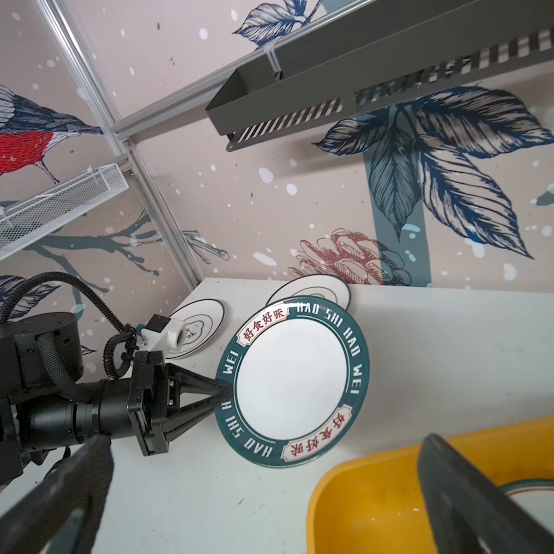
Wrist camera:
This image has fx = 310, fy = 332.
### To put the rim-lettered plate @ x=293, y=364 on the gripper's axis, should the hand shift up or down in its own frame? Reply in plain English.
In the tool frame, pointing straight at the rim-lettered plate @ x=293, y=364 requires the gripper to move down.

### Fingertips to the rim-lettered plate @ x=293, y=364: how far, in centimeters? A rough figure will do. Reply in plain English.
Measured at the fingertips, my distance to the rim-lettered plate @ x=293, y=364 is 27cm.

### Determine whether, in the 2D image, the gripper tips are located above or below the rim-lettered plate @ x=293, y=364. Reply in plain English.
In the 2D image, the gripper tips are below the rim-lettered plate @ x=293, y=364.

